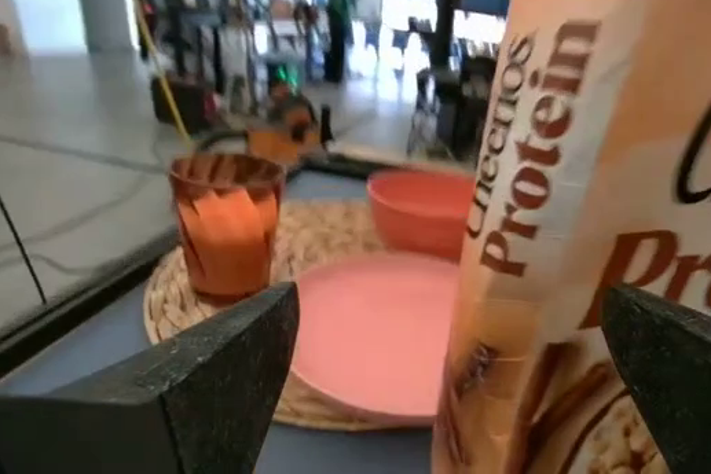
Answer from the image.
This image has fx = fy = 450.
**Question:** Quick check: fingertips to the red bowl at column 420, row 199, along the approach axis, how far?
**Answer:** 42.1 cm.

